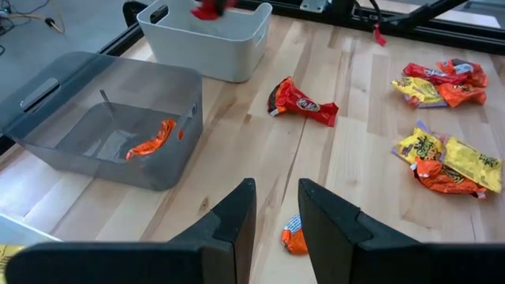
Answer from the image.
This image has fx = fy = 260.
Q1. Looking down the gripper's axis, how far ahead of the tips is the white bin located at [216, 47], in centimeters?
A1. approximately 30.5 cm

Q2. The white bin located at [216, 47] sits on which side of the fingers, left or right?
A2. left

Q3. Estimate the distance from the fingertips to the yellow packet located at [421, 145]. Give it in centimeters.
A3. approximately 31.1 cm

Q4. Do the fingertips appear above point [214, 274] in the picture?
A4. yes

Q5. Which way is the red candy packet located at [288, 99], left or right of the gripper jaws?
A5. right

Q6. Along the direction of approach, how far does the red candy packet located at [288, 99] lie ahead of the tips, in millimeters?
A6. approximately 276 mm

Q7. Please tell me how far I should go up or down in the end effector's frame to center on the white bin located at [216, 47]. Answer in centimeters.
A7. 6.1 cm up

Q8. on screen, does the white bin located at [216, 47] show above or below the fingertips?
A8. above

